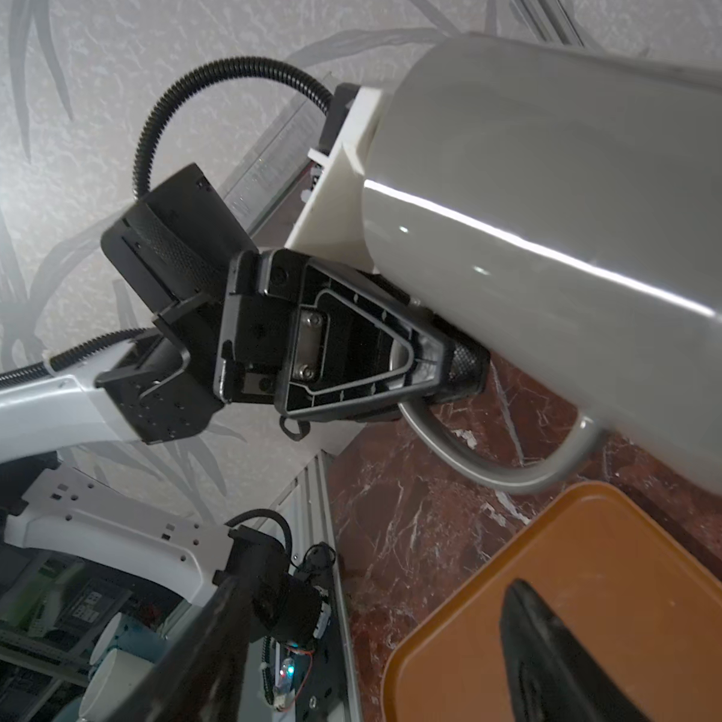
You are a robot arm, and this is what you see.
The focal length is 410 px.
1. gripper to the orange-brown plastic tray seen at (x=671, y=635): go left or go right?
right
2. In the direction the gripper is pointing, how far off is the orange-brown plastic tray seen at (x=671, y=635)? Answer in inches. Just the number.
3.5
